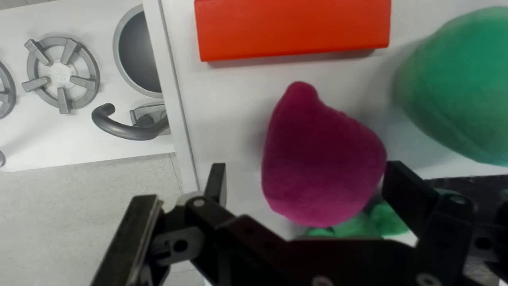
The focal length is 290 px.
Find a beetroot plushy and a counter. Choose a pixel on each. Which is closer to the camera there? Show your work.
Beetroot plushy: pixel (317, 167), depth ≈ 13.2 cm
Counter: pixel (226, 123), depth ≈ 16.6 cm
Comparison: 13.2 < 16.6
Answer: beetroot plushy
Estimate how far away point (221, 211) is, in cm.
10.9
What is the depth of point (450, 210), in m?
0.109
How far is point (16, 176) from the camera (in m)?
1.113
